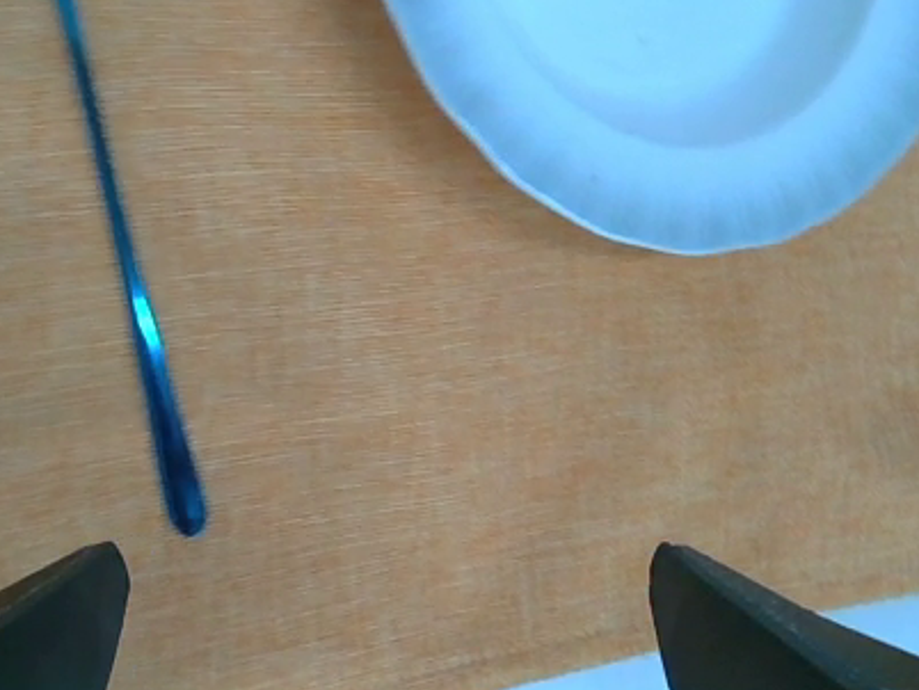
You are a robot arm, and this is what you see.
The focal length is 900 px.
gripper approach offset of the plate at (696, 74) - 19.2 centimetres.
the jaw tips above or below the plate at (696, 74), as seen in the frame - Below.
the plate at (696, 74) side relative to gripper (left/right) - Right.
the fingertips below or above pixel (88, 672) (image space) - Above.
